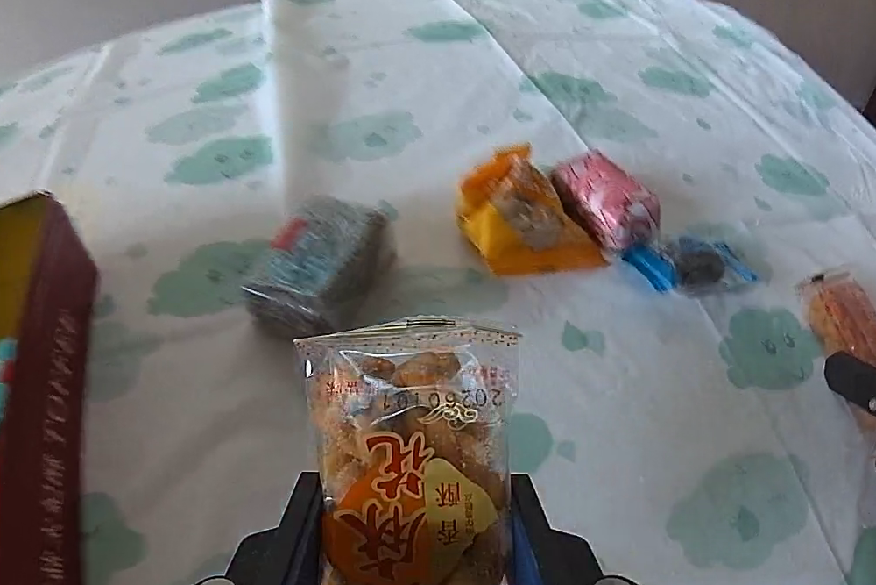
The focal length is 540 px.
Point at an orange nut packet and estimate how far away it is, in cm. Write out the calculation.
Location: (514, 217)
Opposite edges: (480, 165), (552, 271)
Size in pixels = √((552 - 480)² + (271 - 165)²) = 128 px
True size ≈ 5.4 cm
Distance from the camera = focal length · true size / size in pixels = 540 · 5.4 / 128 = 22.8 cm
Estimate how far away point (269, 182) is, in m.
0.27
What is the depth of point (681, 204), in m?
0.26
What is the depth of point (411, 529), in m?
0.10
